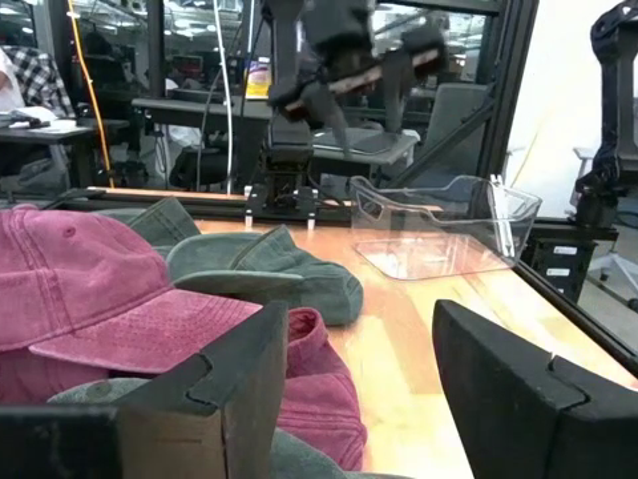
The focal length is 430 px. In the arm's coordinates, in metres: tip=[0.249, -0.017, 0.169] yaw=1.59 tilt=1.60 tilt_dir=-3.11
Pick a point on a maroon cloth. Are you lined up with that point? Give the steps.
Maroon cloth: at (319, 406)
Spot straight below the gripper: below the picture
Gap right in the picture ≈ -0.002 m
Gap up in the picture ≈ 0.158 m
Picture right, in the arm's axes = (cos(yaw), sin(yaw)) = (cos(1.59), sin(1.59)) = (-0.019, 1.000)
Picture up, in the arm's axes = (-sin(yaw), cos(yaw)) = (-1.000, -0.019)
Move = gap right × picture right + gap up × picture up = -0.002 × (-0.019, 1.000) + 0.158 × (-1.000, -0.019) = (-0.158, -0.005) m
New position = tip + move = (0.249, -0.017) + (-0.158, -0.005) = (0.091, -0.022) m
Distance to move = √((-0.158)² + (-0.005)²) = 0.158 m
Lined up (within 0.02 m)? 0.158 ≥ 0.02, so no
